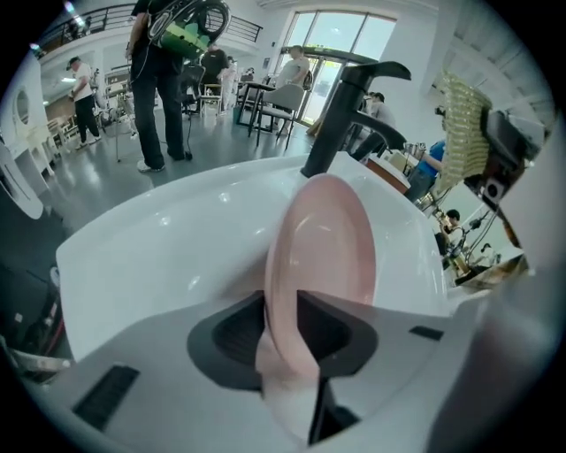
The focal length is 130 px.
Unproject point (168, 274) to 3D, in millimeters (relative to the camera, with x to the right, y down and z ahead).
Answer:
(-82, 36, 77)

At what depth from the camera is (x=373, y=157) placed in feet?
3.13

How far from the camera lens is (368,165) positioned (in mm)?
923

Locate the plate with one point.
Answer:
[324,239]

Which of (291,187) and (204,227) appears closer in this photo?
(204,227)

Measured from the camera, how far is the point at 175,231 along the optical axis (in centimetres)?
9.5

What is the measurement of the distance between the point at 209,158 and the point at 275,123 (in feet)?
5.35

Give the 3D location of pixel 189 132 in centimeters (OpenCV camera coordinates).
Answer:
(-122.9, -127.1, 137.0)

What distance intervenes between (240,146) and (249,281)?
66.01 inches

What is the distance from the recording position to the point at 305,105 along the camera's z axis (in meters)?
3.34

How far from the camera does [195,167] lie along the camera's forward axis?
3.127 ft

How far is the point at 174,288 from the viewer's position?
74 mm

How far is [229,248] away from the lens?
0.11 metres

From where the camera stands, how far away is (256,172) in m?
0.17

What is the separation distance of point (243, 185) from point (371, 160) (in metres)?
1.17

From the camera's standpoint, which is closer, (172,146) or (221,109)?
(172,146)

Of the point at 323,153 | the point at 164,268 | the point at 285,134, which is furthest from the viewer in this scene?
the point at 285,134

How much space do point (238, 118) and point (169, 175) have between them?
5.869 ft
